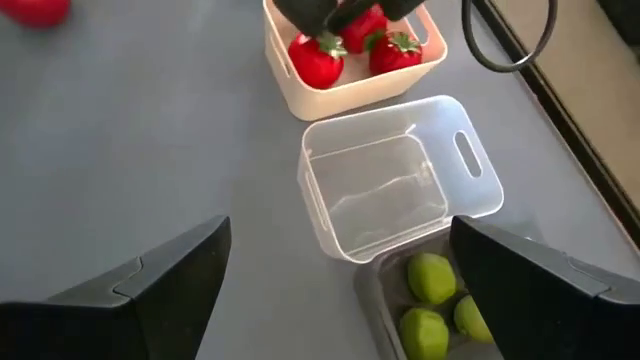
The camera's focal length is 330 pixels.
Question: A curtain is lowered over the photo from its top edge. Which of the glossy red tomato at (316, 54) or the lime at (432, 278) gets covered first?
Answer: the glossy red tomato

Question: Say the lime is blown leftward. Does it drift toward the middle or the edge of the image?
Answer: the middle

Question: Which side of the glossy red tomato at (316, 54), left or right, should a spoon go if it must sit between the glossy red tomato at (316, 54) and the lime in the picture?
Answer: right

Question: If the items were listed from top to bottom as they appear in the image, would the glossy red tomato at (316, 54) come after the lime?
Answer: no

